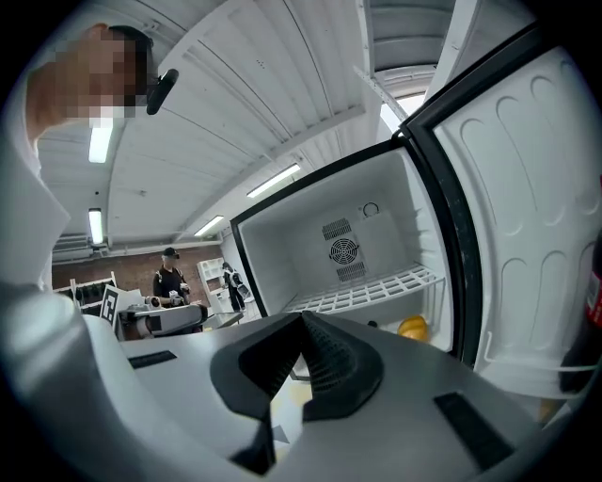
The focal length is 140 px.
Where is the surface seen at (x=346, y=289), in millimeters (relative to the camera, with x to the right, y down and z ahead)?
(109, 118, 329)

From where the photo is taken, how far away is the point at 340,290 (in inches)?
13.40

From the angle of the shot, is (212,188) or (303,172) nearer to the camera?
(212,188)

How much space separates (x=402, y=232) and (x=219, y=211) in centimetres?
351.0

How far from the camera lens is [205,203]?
2.684 meters

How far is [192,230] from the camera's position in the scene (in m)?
3.192

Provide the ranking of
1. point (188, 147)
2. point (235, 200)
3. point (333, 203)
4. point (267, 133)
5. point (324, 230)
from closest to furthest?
point (333, 203)
point (324, 230)
point (188, 147)
point (267, 133)
point (235, 200)

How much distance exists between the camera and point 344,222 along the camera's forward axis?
42.7 cm

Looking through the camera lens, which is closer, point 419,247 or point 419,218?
point 419,218

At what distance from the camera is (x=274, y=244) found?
0.404 m

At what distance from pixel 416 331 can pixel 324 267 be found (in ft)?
1.003

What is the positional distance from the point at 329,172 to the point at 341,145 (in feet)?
9.872

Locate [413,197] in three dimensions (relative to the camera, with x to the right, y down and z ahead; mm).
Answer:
(202, -79, 213)

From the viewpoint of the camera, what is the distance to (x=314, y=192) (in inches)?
10.65

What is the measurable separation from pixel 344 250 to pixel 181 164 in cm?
245.6

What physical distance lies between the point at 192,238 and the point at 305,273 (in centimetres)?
451.8

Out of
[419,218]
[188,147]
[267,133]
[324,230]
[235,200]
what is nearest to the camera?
[419,218]

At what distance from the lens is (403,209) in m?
0.277

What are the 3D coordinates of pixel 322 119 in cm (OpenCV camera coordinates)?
(30.7, -185.4, 176.3)

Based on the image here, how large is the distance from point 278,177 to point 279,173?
0.091 m

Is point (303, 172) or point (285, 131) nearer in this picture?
point (285, 131)

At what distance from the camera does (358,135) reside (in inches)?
89.53

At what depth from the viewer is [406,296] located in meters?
0.353
